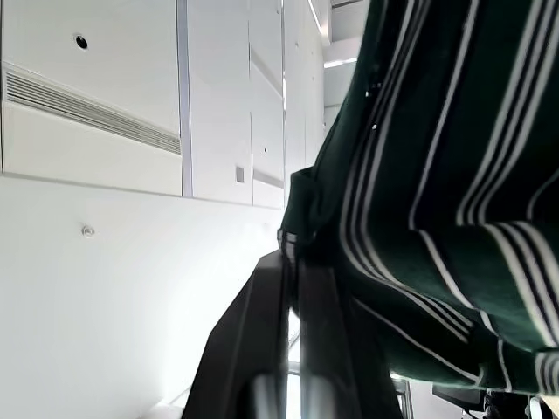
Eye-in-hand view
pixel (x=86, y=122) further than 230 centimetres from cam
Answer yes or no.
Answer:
no
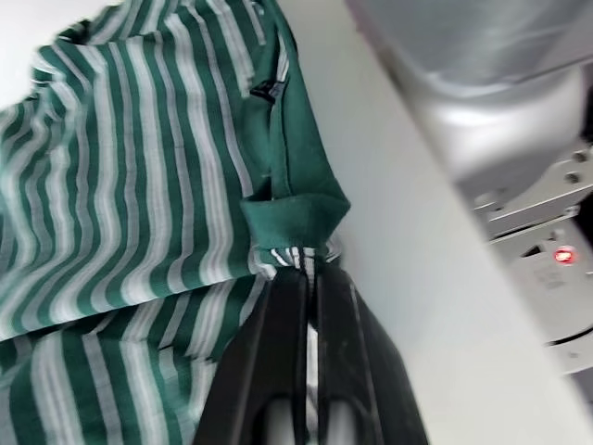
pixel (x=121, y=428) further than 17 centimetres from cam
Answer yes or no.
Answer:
no
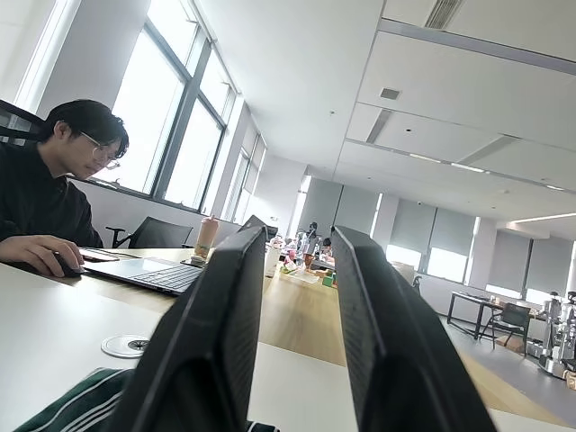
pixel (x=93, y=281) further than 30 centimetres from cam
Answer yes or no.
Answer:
yes
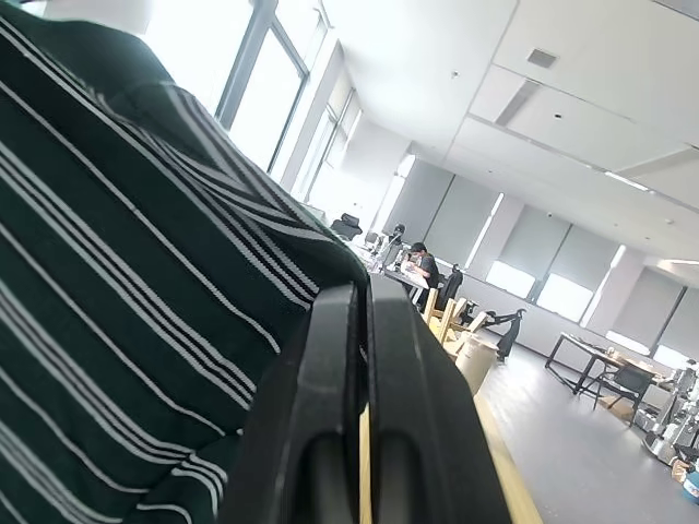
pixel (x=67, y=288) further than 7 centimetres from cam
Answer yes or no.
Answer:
yes
